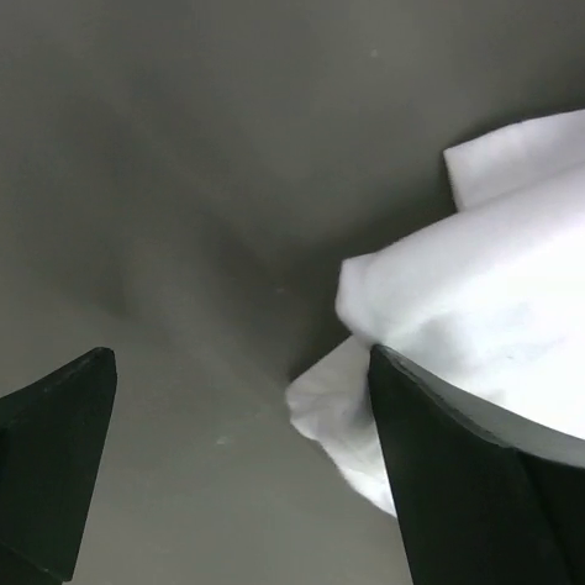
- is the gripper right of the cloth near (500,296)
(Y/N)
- N
